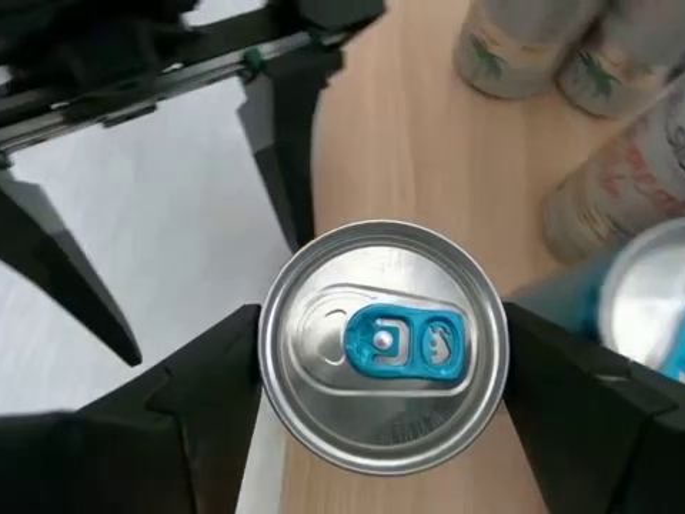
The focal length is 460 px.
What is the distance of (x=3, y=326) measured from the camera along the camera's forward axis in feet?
0.89

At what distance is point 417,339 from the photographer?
0.301ft

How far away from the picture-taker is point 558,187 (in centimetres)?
23.5

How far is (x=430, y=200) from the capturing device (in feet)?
0.82

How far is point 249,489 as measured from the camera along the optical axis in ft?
0.84

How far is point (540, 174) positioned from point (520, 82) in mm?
50

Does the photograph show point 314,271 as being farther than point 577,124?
No

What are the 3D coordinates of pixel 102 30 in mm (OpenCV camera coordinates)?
(-67, -63, 127)

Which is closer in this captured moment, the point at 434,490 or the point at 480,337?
the point at 480,337

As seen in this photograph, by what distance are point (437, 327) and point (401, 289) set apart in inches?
0.41

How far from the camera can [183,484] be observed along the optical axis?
0.201 ft

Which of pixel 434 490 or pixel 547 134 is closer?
pixel 434 490

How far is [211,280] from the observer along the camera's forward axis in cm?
28.4

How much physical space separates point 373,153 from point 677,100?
139mm

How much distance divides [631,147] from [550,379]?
0.413 ft

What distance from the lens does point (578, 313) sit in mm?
110

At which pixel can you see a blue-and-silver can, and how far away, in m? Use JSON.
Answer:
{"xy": [383, 347], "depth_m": 0.092}

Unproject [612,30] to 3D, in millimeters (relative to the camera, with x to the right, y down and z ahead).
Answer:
(124, -104, 213)
